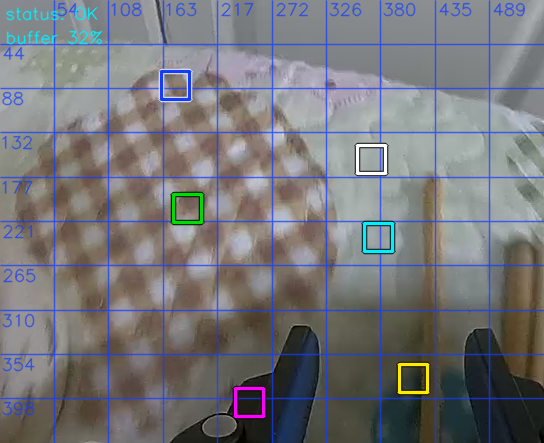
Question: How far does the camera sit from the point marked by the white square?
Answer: 0.171 meters

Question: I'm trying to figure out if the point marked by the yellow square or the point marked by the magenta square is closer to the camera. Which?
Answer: The point marked by the magenta square

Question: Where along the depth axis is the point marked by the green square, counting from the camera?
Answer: 0.165 meters

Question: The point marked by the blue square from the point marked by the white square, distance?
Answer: 0.091 meters

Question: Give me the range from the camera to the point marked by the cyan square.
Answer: 0.157 meters

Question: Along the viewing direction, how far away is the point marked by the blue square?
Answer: 0.192 meters

